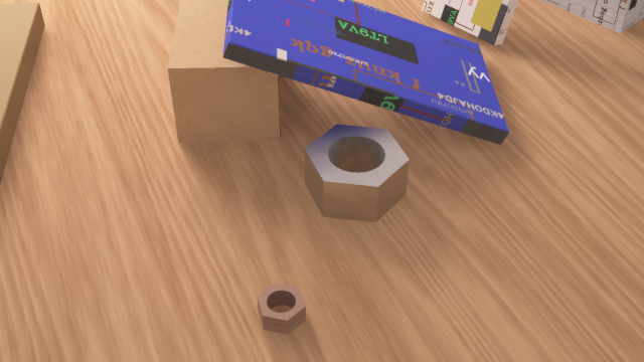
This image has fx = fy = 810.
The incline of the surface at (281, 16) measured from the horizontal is 22 deg.
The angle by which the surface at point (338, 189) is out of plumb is 0 deg.
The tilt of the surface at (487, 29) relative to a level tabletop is 70 deg.
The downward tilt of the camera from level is 41 deg.
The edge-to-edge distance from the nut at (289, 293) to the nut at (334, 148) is 47 millimetres.
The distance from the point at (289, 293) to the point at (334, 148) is 76 millimetres.
